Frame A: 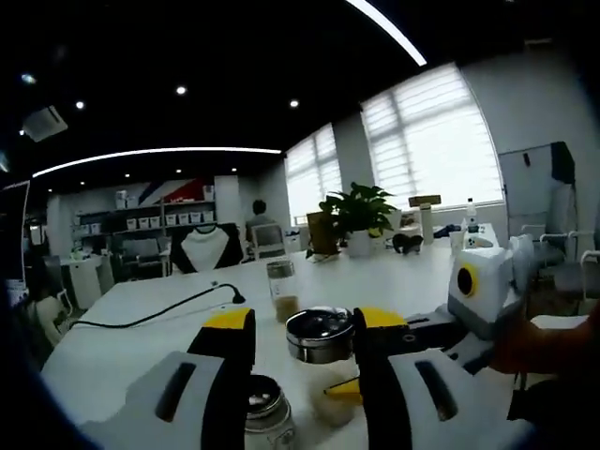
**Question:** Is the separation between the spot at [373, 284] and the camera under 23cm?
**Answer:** No

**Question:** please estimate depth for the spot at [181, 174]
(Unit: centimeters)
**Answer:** 440cm

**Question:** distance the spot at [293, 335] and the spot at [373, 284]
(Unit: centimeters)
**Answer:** 46cm

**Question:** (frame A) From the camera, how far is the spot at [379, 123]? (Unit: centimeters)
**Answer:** 242cm

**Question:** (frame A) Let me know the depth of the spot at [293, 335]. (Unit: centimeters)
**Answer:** 12cm

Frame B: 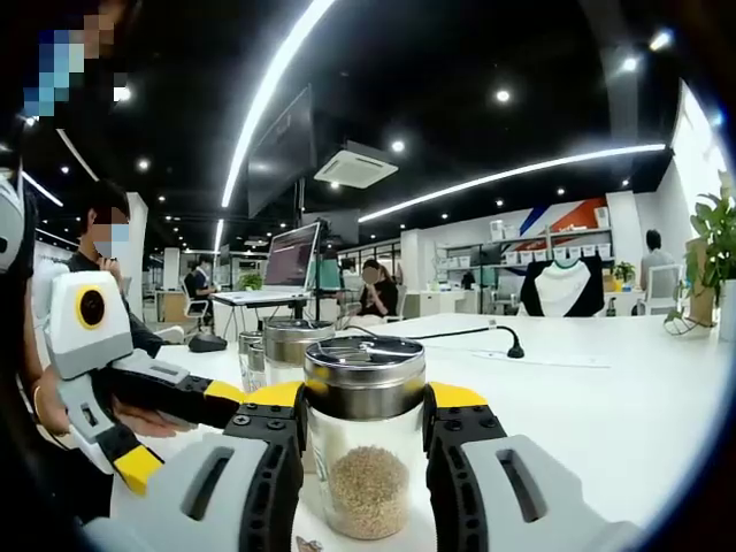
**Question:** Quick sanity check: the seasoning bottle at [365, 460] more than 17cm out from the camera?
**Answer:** No

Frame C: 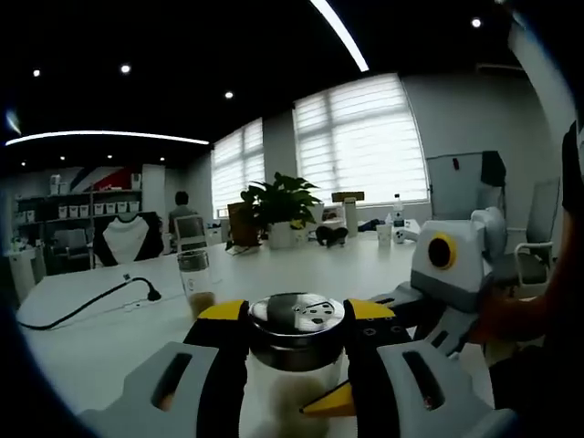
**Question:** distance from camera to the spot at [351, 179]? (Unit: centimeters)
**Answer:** 233cm

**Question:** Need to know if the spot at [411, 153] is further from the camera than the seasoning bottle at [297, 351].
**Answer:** Yes

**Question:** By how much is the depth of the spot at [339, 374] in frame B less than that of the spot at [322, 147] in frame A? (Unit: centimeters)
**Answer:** 338cm

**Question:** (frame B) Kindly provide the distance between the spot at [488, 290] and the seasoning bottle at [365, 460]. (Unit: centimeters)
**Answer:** 472cm

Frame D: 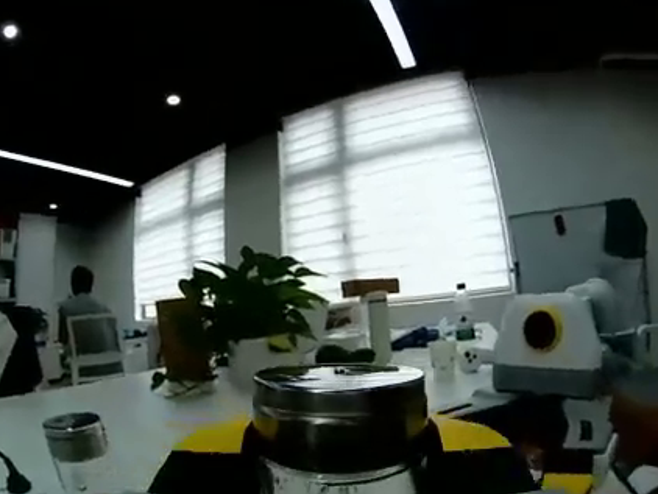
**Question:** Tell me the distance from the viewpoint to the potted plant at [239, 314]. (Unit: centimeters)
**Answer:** 78cm

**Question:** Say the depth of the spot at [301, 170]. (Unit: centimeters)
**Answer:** 276cm

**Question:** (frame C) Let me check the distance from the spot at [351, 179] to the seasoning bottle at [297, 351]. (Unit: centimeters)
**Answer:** 242cm

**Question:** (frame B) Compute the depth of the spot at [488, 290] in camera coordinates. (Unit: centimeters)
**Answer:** 417cm

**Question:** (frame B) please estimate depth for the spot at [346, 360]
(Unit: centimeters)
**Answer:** 9cm

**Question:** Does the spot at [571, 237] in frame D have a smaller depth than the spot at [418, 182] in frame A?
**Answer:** Yes

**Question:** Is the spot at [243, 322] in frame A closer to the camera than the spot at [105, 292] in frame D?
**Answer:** Yes

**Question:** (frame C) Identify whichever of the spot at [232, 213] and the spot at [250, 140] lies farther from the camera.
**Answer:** The spot at [250, 140]

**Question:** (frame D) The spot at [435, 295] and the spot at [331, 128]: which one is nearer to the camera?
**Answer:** The spot at [435, 295]

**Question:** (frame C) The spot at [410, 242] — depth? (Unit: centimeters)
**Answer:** 72cm

